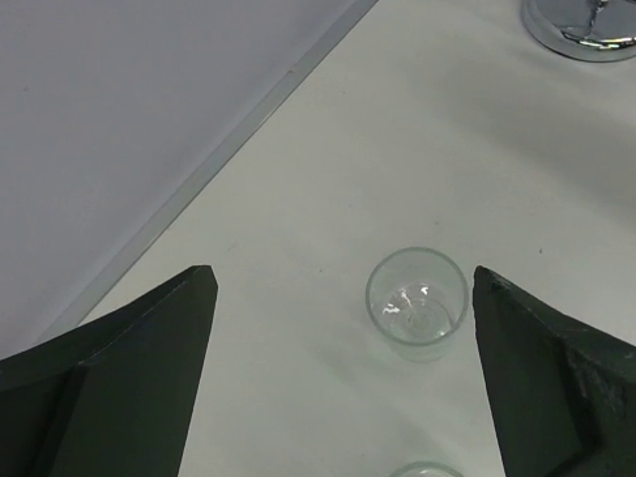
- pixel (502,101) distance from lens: 501 mm.
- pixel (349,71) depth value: 556 mm.
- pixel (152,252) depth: 526 mm.
